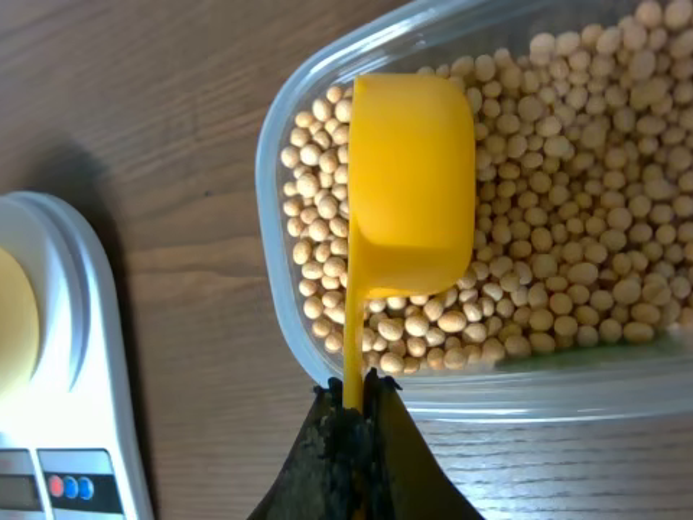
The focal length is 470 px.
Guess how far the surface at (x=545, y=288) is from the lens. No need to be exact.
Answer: 0.14 metres.
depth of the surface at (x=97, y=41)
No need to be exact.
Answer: 0.29 metres.
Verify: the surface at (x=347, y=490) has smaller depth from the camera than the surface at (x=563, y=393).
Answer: Yep.
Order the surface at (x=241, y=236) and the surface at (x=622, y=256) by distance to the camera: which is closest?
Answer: The surface at (x=622, y=256).
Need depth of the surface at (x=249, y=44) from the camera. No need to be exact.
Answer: 0.24 metres.
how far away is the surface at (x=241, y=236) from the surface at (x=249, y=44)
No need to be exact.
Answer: 0.10 metres.
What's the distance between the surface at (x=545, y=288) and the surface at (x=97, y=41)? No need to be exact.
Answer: 0.30 metres.
